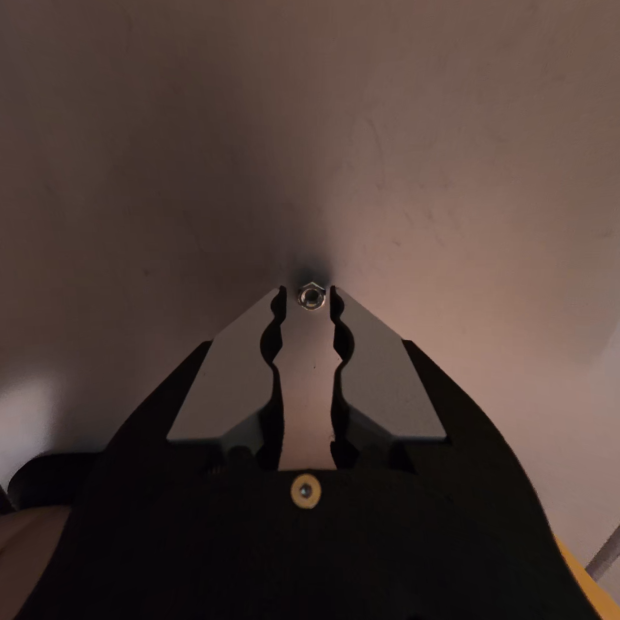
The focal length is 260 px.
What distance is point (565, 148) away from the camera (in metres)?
0.13

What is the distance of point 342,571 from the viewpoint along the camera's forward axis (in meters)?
0.04

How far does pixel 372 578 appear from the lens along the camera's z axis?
0.04 meters

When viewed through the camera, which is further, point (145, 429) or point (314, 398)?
point (314, 398)

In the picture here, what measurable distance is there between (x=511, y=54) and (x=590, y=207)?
8.9 cm

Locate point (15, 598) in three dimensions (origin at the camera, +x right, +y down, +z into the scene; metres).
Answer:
(-0.196, 0.192, 0.173)

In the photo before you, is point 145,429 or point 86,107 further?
point 86,107

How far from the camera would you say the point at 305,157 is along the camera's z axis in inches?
5.27

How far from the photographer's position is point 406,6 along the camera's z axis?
0.11m

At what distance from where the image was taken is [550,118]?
12.6cm

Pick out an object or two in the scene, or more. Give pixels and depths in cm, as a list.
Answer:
- nut (311, 298): 15.5 cm
- table (436, 167): 13.5 cm

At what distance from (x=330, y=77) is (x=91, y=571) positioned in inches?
6.89

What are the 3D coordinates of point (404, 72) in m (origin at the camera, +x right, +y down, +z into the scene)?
(0.044, -0.109, 0.120)

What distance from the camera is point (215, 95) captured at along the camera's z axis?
12.4 cm

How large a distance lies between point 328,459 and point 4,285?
10.11 inches

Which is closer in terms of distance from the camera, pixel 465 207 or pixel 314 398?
pixel 465 207

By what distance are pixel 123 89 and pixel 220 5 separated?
0.06 m

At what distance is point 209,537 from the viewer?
44mm
